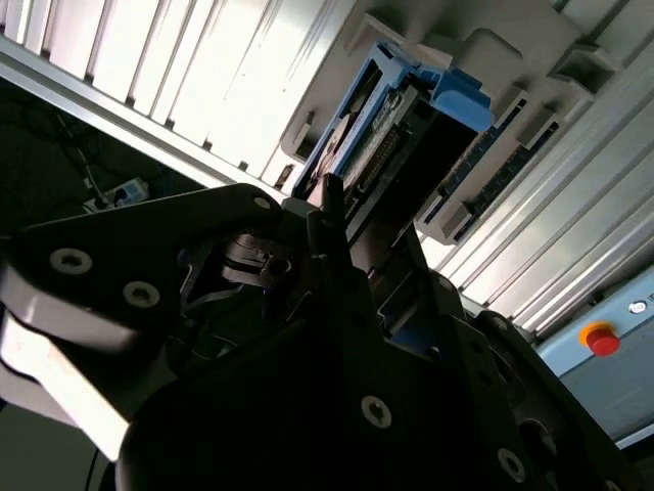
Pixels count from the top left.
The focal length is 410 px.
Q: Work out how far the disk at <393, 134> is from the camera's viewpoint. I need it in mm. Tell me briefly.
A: That's 126 mm.
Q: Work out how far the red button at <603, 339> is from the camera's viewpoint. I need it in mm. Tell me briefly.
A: That's 426 mm.
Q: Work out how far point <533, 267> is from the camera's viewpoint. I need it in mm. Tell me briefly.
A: That's 446 mm.
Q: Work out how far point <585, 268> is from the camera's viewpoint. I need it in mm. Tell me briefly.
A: That's 443 mm.
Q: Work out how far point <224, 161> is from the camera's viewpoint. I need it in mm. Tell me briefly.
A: That's 404 mm.
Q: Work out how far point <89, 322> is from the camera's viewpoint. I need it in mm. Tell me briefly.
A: That's 64 mm.
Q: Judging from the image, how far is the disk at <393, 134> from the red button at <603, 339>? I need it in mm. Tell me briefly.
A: It comes to 429 mm.
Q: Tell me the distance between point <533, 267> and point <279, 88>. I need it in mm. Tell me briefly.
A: roughly 330 mm
